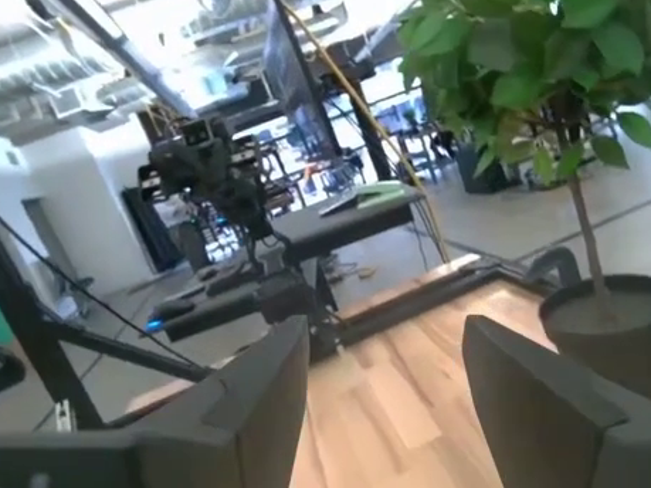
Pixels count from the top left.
i need the depth for the spot at (132, 268)
In m, please. Leave out the unit.
5.318
So how far is the spot at (132, 268) from the spot at (318, 307)? In m, please. Leave out the unit.
5.040
For the log: distance between the spot at (202, 51) and the spot at (499, 281)? In m, please. Leave out the unit.
4.944
